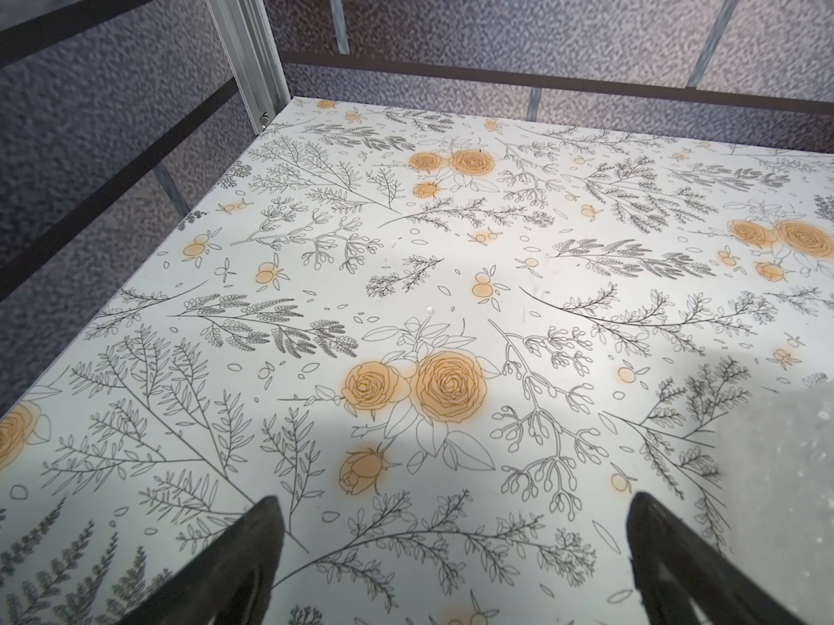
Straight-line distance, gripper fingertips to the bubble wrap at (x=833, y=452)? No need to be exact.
Around 121 mm to the bubble wrap at (x=833, y=452).
